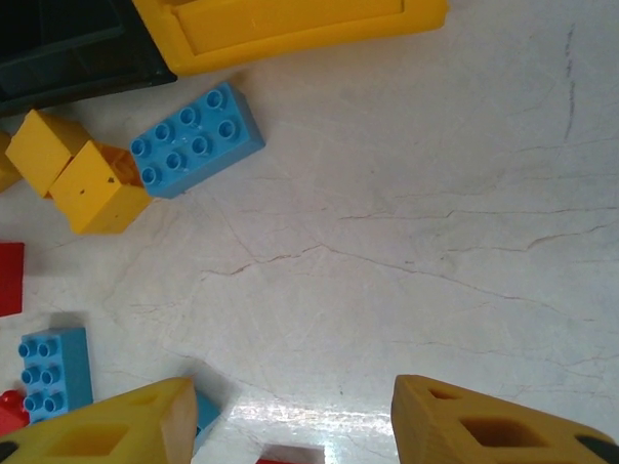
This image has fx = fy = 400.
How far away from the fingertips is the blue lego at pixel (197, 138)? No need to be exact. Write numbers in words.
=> fourteen centimetres
